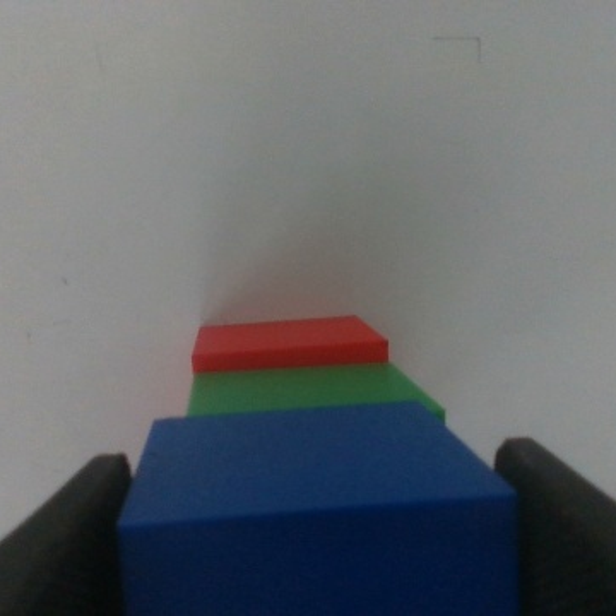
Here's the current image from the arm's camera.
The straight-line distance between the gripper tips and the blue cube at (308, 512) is 1.4 centimetres.
